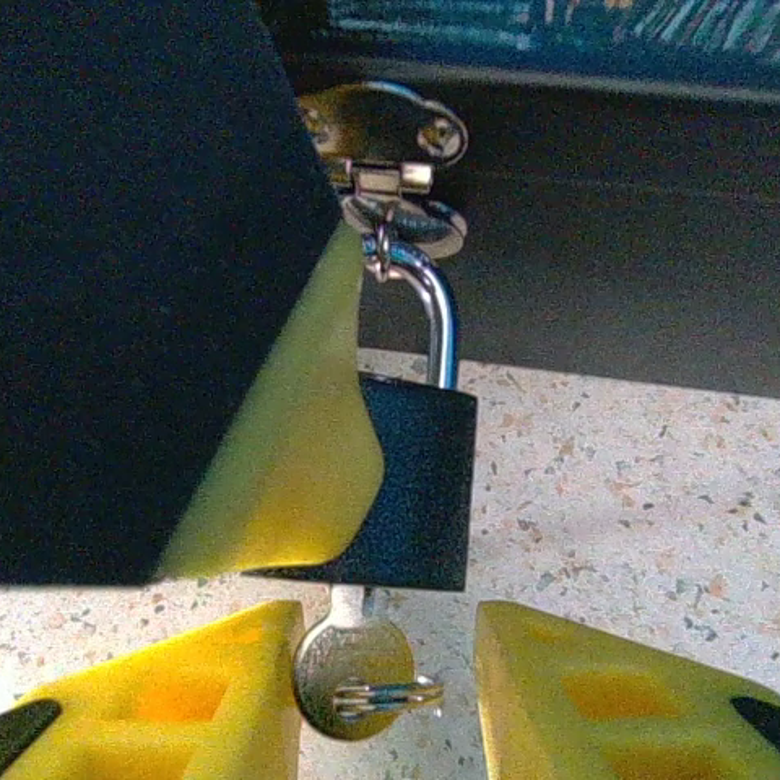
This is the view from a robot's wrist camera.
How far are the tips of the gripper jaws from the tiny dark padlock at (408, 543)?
0.018 m, roughly.

